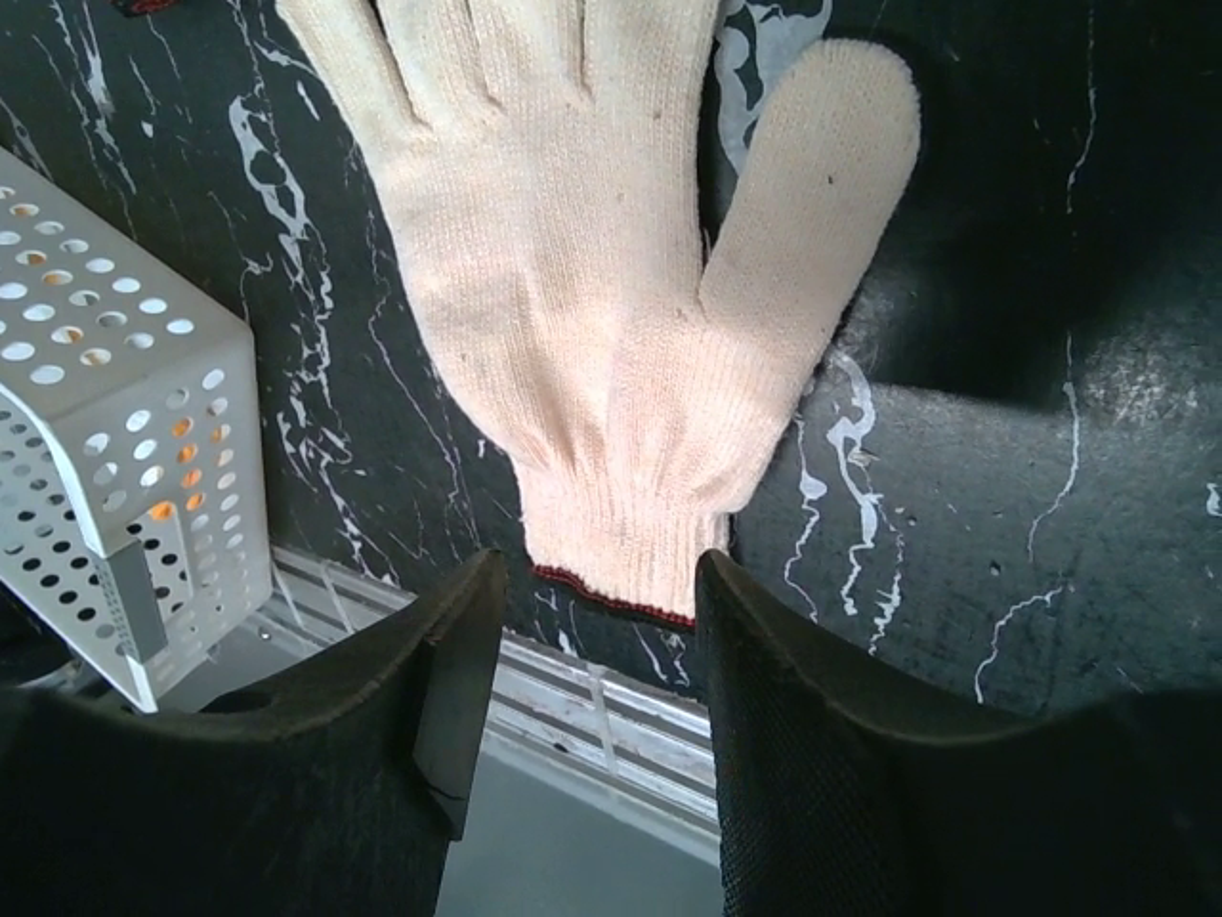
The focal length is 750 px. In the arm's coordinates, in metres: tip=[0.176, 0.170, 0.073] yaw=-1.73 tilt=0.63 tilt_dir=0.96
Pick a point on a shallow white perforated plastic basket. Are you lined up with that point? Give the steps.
Shallow white perforated plastic basket: pixel (134, 516)
Where the gripper would land if lowered vertically: (720, 444)
Gap right in the image ~ -0.204 m
Gap up in the image ~ -0.073 m
Image right, in the arm's axes = (cos(yaw), sin(yaw)) = (cos(-1.73), sin(-1.73)) = (-0.159, -0.987)
Image up, in the arm's axes = (-sin(yaw), cos(yaw)) = (0.987, -0.159)
Move = gap right * image right + gap up * image up = -0.204 * (-0.159, -0.987) + (-0.073) * (0.987, -0.159) = (-0.040, 0.213) m
Target = tip + move = (0.176, 0.170) + (-0.040, 0.213) = (0.136, 0.383) m
Length of the move = sqrt((-0.040)**2 + 0.213**2) = 0.217 m
Lined up (within 0.02 m)? 0.217 >= 0.02, so no
